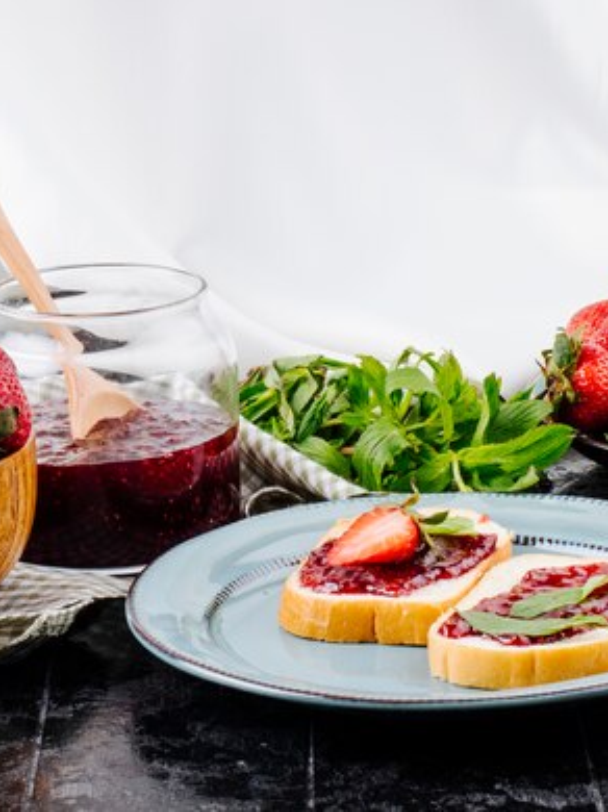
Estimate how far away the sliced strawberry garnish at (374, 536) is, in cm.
183.2
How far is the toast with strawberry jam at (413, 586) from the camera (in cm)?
181.5
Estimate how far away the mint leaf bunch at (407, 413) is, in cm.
224.0
